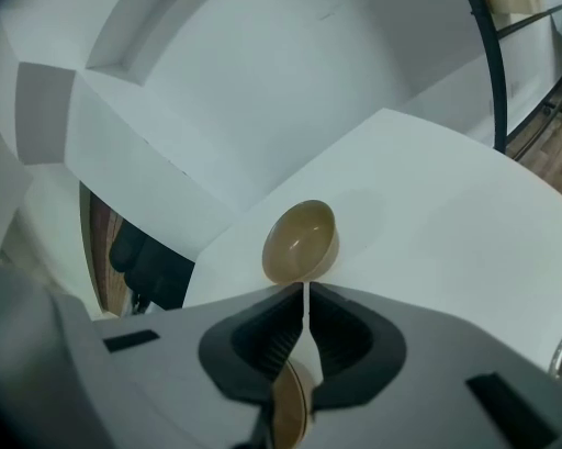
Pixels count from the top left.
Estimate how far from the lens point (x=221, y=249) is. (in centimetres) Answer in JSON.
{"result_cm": 50.2}
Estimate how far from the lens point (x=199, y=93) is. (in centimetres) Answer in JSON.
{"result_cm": 40.9}
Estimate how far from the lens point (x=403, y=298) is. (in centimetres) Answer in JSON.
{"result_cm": 12.4}
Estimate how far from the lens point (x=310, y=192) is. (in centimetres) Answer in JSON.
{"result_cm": 32.5}
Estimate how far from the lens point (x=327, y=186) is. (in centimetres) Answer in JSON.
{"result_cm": 29.6}
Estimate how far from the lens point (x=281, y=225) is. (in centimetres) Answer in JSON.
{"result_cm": 25.0}
